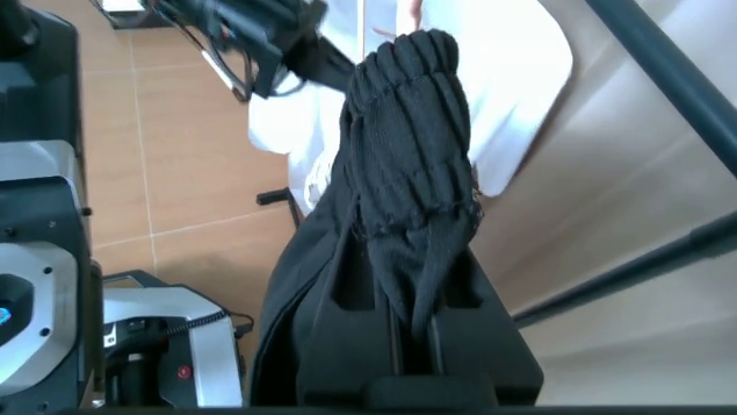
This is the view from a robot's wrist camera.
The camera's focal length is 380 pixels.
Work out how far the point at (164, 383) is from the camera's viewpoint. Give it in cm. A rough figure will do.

It's about 88 centimeters away.

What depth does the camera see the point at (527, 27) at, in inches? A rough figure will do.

Roughly 21 inches from the viewpoint.

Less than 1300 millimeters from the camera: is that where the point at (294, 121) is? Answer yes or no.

yes

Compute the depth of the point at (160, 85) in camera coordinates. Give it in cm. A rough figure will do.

The point at (160, 85) sits about 151 centimeters away.

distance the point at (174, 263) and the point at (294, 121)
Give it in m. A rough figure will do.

approx 0.79 meters

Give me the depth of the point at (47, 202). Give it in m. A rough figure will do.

The point at (47, 202) sits about 0.40 meters away.

